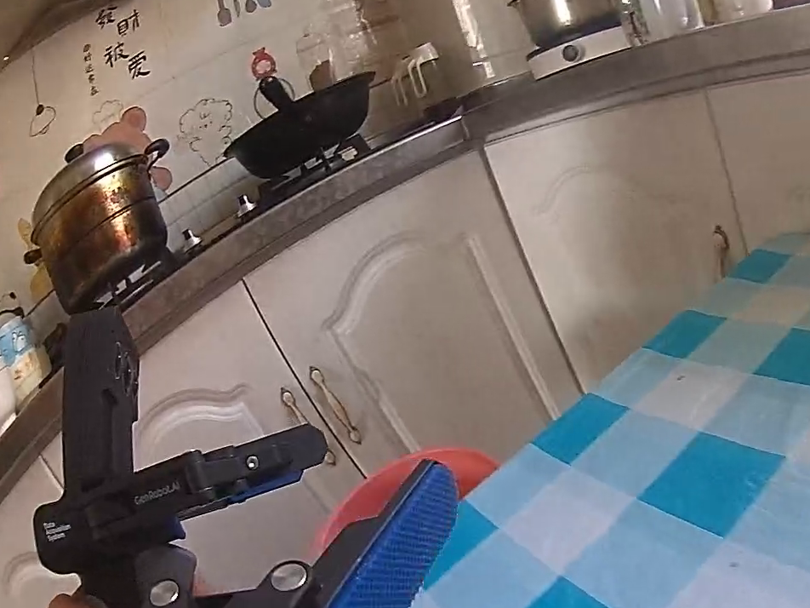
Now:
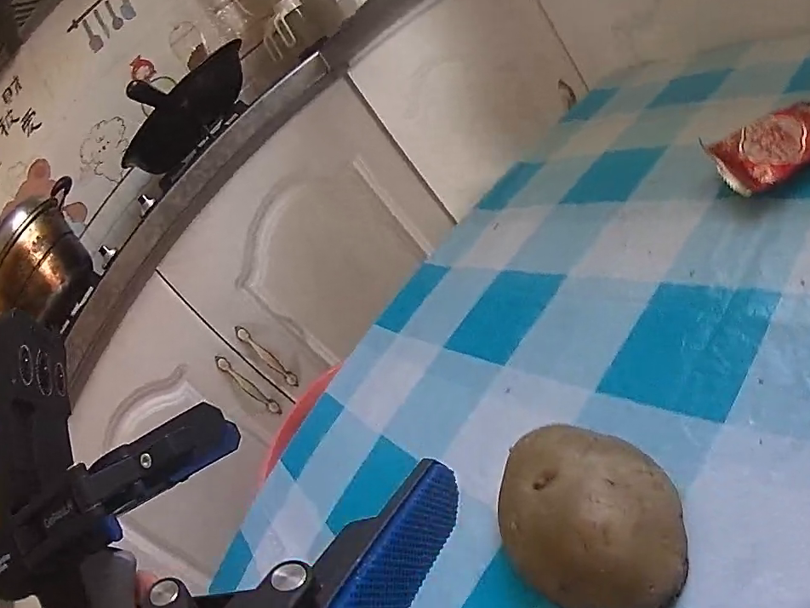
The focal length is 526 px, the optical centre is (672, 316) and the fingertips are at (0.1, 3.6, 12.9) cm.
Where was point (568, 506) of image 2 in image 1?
out of view
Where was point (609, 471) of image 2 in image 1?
out of view
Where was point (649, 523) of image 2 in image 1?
out of view
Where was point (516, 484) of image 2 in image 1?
out of view
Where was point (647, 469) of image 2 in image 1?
out of view
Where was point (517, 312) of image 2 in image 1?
[730, 483]
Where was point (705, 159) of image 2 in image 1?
out of view
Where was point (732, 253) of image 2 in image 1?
out of view
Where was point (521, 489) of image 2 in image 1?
out of view
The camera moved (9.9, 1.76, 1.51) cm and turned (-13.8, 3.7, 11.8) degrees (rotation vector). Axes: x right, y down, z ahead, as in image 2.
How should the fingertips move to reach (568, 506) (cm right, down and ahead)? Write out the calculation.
In image 1: out of view, so can't triangulate
Depth by eye: about 13.6 cm
Right of the camera: about -2.8 cm
Down from the camera: about 5.2 cm
From the fingertips = (right, down, depth) - fingertips = (-2.8, 5.2, 13.6) - (0.1, 3.6, 12.9) = (-2.9, 1.6, 0.7) cm
If I closed now, would that point be between the fingertips? maybe
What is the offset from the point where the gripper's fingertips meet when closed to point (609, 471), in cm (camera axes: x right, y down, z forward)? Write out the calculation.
In image 1: out of view, so can't triangulate
Depth by eye: about 14.5 cm
Right of the camera = (x - centre x) * depth / focal length = (609 - 672) * 14.5 / 526 = -1.7 cm
Down from the camera = (y - centre y) * depth / focal length = (471 - 316) * 14.5 / 526 = 4.3 cm
From the fingertips = (right, down, depth) - fingertips = (-1.7, 4.3, 14.5) - (0.1, 3.6, 12.9) = (-1.8, 0.7, 1.6) cm
If I closed now, would that point be between the fingertips? maybe
